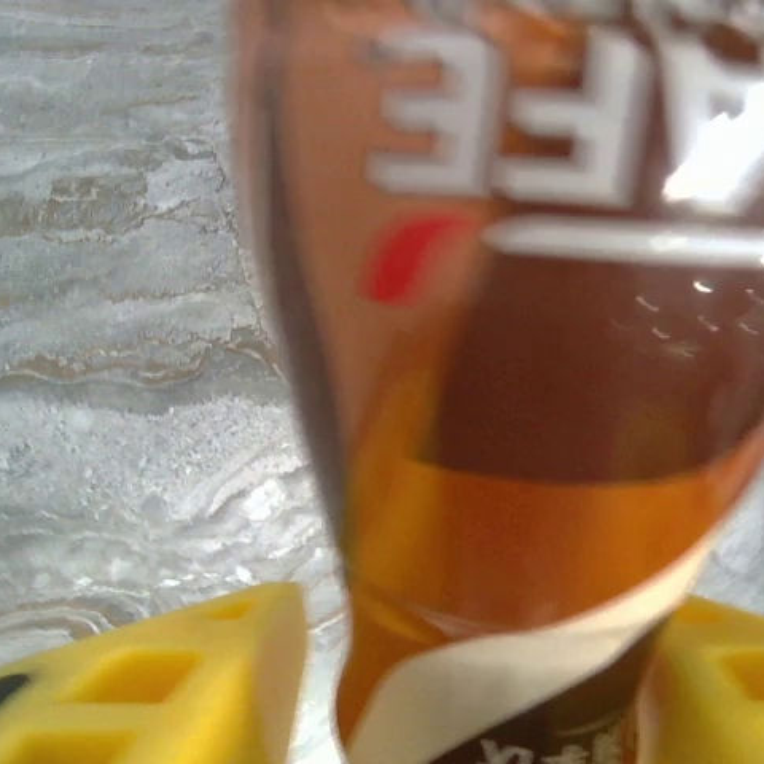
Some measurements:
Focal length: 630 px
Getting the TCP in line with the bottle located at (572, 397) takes one centimetre right and five centimetres up.
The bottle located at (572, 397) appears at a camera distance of five centimetres.
